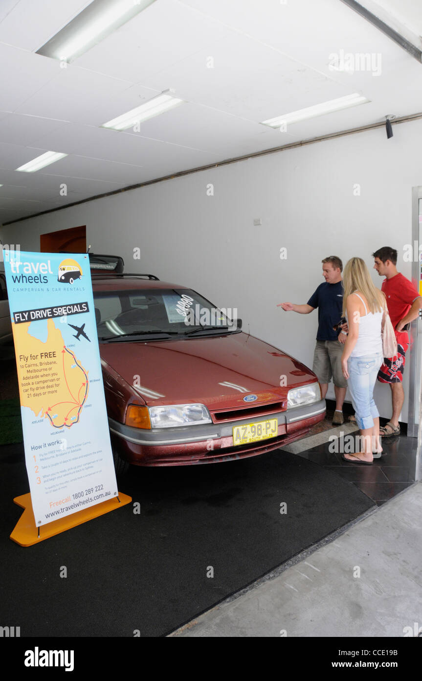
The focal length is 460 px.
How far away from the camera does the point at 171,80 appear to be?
4.03m

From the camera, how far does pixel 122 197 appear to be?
8742 mm

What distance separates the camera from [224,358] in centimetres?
338

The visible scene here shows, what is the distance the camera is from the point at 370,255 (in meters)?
5.01

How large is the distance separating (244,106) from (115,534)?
4.06 m

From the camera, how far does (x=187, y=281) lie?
24.7 ft

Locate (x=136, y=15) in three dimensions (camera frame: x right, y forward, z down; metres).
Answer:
(-0.49, 3.00, -2.12)

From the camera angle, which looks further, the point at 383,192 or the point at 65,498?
the point at 383,192

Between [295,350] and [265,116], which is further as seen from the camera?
[295,350]

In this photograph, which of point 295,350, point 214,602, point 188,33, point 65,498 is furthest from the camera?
point 295,350

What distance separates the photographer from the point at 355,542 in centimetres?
261

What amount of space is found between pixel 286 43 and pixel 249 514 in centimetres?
333

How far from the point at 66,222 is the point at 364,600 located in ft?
33.4

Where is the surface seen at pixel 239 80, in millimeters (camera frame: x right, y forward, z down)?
(247, 4000, -2265)

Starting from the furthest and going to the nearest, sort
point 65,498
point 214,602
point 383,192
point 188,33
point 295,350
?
1. point 295,350
2. point 383,192
3. point 188,33
4. point 65,498
5. point 214,602

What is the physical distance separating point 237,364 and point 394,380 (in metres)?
1.90

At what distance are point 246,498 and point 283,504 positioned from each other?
26 cm

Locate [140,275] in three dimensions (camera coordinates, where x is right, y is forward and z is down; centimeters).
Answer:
(-76, 498, -70)

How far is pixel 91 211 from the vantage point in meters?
9.72

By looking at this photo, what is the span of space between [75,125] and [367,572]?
5137 millimetres

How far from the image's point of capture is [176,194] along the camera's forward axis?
7.51 meters

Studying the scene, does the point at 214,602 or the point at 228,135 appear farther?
the point at 228,135
